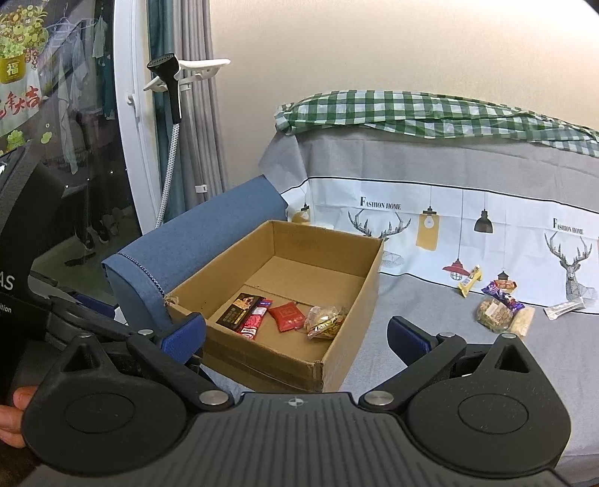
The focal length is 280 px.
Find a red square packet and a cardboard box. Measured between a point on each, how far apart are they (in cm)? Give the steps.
Red square packet: pixel (288, 317), depth ~ 50.1 cm
Cardboard box: pixel (283, 262), depth ~ 68.5 cm
Gap across the image ~ 9.3 cm
Depth gap = 68.5 - 50.1 = 18.4 cm
Total distance = sqrt(gap across the image**2 + depth gap**2) = sqrt(9.3**2 + 18.4**2) = 20.6 cm
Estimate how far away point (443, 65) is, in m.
0.70
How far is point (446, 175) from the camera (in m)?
0.71
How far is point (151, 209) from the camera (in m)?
1.21
